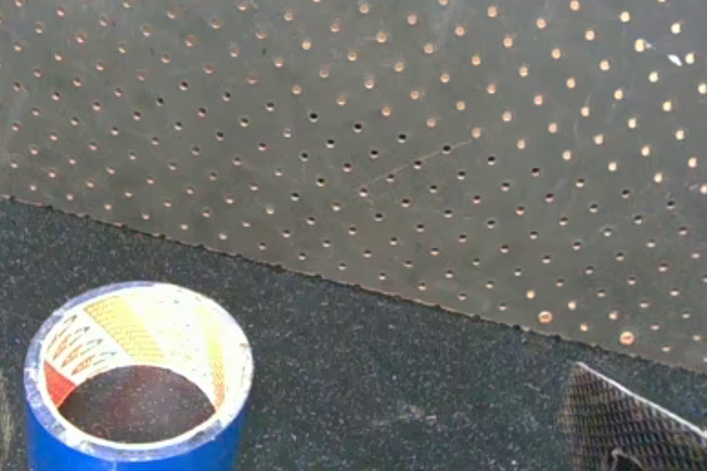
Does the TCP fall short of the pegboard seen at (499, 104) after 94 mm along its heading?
Yes.
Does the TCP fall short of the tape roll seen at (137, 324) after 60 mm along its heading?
Yes.
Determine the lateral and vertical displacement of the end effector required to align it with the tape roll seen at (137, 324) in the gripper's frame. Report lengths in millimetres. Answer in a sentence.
You'd move 71 mm left and 110 mm down.
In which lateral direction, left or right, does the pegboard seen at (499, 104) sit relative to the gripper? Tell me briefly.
Right for the pegboard seen at (499, 104).
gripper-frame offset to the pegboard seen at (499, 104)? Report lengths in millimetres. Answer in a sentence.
Go 109 mm right, 36 mm down and 231 mm forward.
